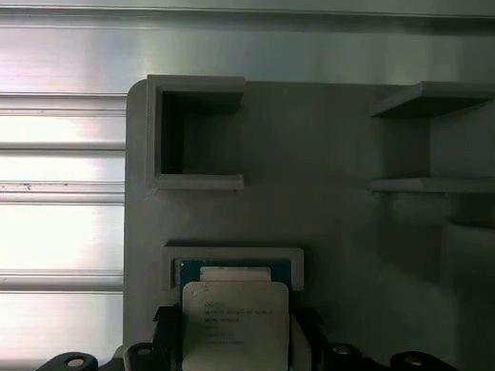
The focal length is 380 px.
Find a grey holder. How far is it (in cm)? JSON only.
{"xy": [465, 118], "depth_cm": 14.3}
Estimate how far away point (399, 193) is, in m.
0.166
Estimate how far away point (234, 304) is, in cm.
14.3
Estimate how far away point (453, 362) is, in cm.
16.7
